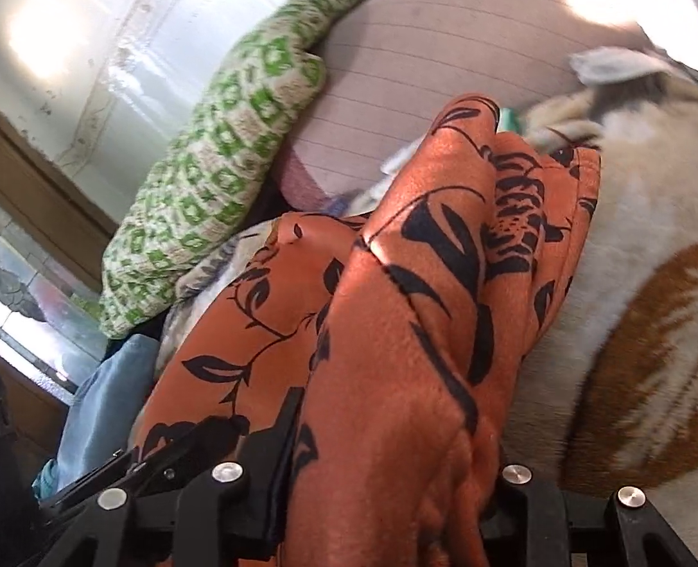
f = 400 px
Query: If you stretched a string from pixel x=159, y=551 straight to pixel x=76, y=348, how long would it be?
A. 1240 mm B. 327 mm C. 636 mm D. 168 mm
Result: A
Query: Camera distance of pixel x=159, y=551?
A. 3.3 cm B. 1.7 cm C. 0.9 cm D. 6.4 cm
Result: D
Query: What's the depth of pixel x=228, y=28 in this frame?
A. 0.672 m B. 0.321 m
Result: A
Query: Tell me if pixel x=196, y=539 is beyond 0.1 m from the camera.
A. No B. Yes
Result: A
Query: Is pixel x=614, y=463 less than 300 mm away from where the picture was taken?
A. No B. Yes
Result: B
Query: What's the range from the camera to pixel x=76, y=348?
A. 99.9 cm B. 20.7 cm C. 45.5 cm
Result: A
